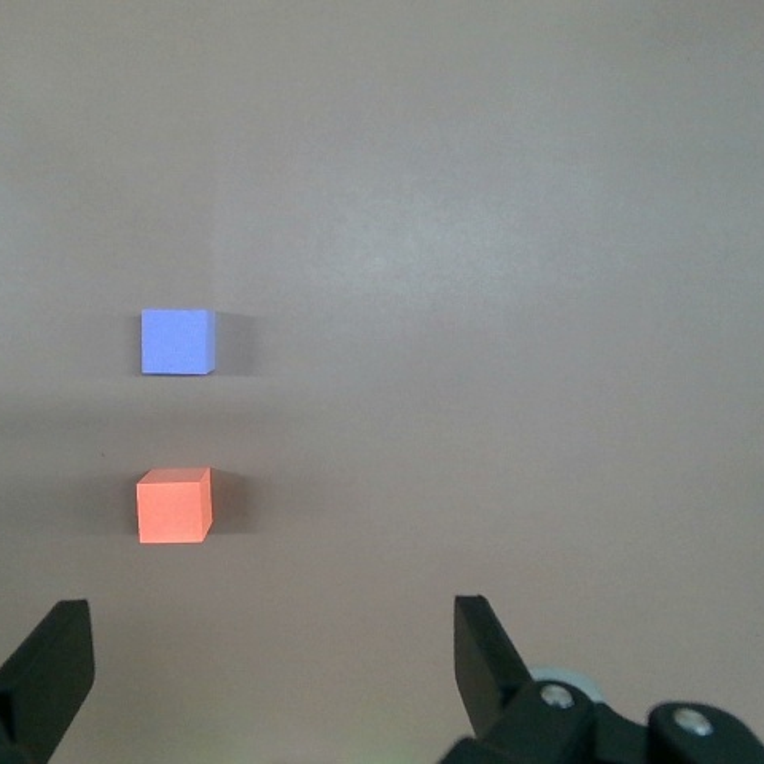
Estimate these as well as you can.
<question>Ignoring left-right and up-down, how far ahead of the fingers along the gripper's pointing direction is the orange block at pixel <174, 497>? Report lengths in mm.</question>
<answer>~420 millimeters.</answer>
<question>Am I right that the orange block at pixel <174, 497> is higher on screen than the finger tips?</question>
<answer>Yes.</answer>
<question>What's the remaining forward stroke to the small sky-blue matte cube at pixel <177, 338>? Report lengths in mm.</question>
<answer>~416 millimeters.</answer>
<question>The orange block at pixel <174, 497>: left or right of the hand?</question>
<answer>Left.</answer>
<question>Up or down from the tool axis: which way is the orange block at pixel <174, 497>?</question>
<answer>Down.</answer>
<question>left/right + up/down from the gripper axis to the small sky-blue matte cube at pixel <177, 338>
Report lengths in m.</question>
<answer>0.112 meters to the left, then 0.055 meters up.</answer>
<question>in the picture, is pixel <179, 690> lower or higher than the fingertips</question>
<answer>Lower.</answer>
